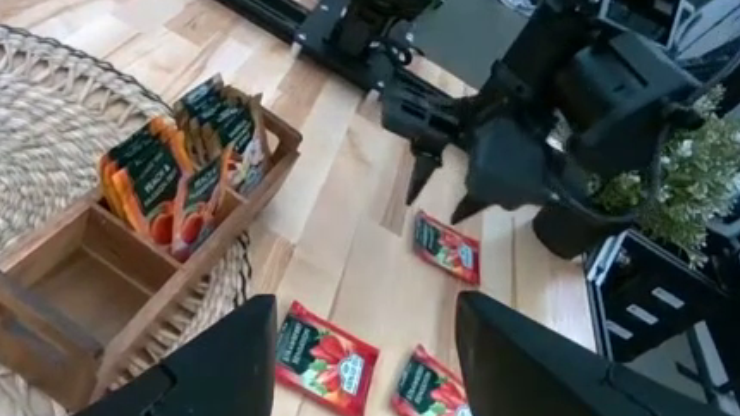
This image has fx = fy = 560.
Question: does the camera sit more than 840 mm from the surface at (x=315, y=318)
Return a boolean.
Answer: False

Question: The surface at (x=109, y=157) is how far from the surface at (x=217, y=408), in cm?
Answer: 28.4 cm

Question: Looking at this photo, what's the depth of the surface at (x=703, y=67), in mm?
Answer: 601 mm

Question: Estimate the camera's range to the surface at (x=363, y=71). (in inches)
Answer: 26.4 in

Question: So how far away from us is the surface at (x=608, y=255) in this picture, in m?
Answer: 0.662 m

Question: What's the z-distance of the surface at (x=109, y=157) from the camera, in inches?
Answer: 12.2 in

